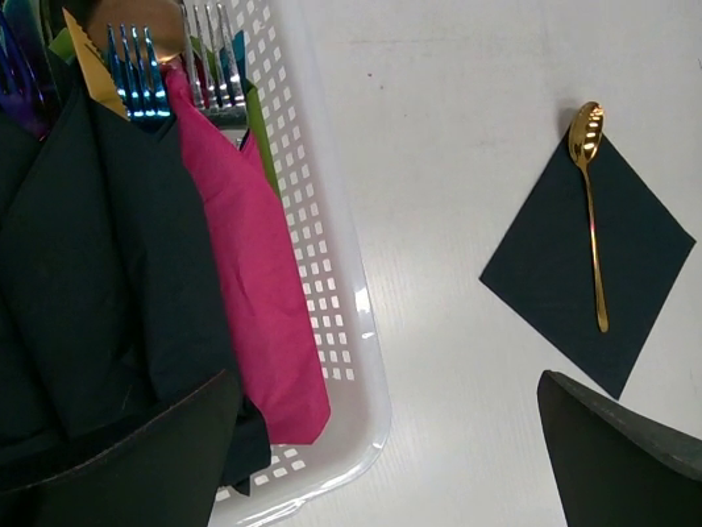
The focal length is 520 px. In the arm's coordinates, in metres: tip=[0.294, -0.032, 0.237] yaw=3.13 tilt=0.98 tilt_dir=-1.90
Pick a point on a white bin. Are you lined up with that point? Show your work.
White bin: pixel (302, 473)
Spot straight below the gripper: (276, 360)
Error right in the picture ≈ 0.010 m
Error up in the picture ≈ -0.059 m
Picture right, in the arm's axes = (cos(yaw), sin(yaw)) = (cos(3.13), sin(3.13)) = (-1.000, 0.012)
Picture up, in the arm's axes = (-sin(yaw), cos(yaw)) = (-0.012, -1.000)
Move = error right · picture right + error up · picture up = 0.010 · (-1.000, 0.012) + (-0.059) · (-0.012, -1.000) = (-0.009, 0.059) m
Target = tip + move = (0.294, -0.032) + (-0.009, 0.059) = (0.285, 0.027) m
Distance to move = √((-0.009)² + 0.059²) = 0.060 m
Lined up (within 0.02 m)? 0.060 ≥ 0.02, so no
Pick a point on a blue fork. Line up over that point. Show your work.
Blue fork: pixel (141, 88)
Spot straight below the gripper: (276, 360)
Error right in the picture ≈ -0.069 m
Error up in the picture ≈ 0.133 m
Picture right, in the arm's axes = (cos(yaw), sin(yaw)) = (cos(3.13), sin(3.13)) = (-1.000, 0.012)
Picture up, in the arm's axes = (-sin(yaw), cos(yaw)) = (-0.012, -1.000)
Move = error right · picture right + error up · picture up = -0.069 · (-1.000, 0.012) + 0.133 · (-0.012, -1.000) = (0.067, -0.134) m
Target = tip + move = (0.294, -0.032) + (0.067, -0.134) = (0.361, -0.166) m
Distance to move = √(0.067² + (-0.134)²) = 0.150 m
Lined up before moving (within 0.02 m)? 0.150 ≥ 0.02, so no
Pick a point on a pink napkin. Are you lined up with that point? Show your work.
Pink napkin: pixel (246, 218)
Spot straight below the gripper: (276, 360)
Error right in the picture ≈ -0.017 m
Error up in the picture ≈ 0.076 m
Picture right, in the arm's axes = (cos(yaw), sin(yaw)) = (cos(3.13), sin(3.13)) = (-1.000, 0.012)
Picture up, in the arm's axes = (-sin(yaw), cos(yaw)) = (-0.012, -1.000)
Move = error right · picture right + error up · picture up = -0.017 · (-1.000, 0.012) + 0.076 · (-0.012, -1.000) = (0.016, -0.076) m
Target = tip + move = (0.294, -0.032) + (0.016, -0.076) = (0.310, -0.108) m
Distance to move = √(0.016² + (-0.076)²) = 0.078 m
Lined up (within 0.02 m)? 0.078 ≥ 0.02, so no
